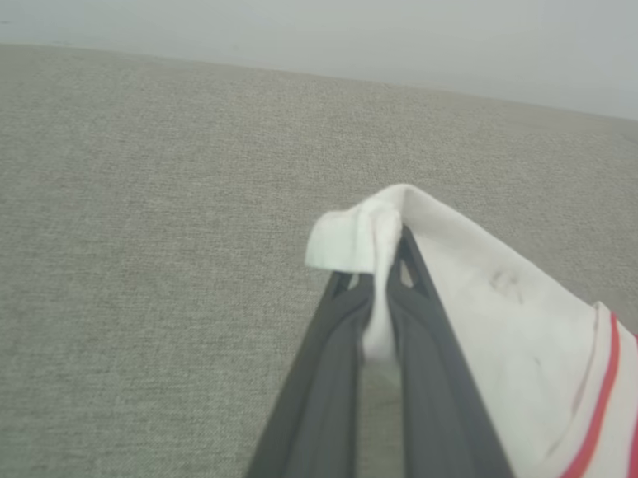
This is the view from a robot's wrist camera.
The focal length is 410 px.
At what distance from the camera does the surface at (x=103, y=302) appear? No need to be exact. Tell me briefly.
Roughly 193 mm.
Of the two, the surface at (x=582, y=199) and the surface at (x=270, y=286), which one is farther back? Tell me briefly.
It's the surface at (x=582, y=199).
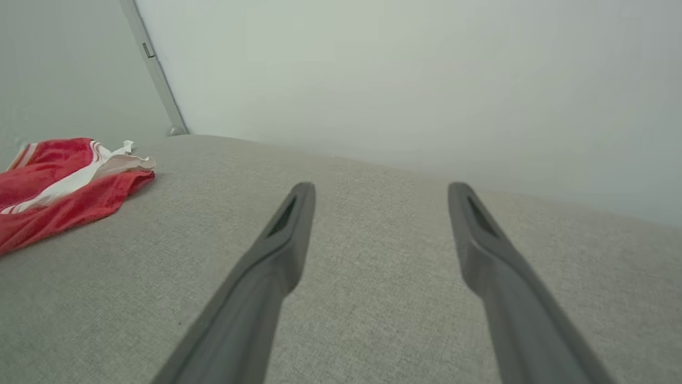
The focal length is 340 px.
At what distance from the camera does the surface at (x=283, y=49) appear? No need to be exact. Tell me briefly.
Roughly 620 mm.
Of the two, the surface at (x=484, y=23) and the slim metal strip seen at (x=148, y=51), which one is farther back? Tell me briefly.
It's the slim metal strip seen at (x=148, y=51).
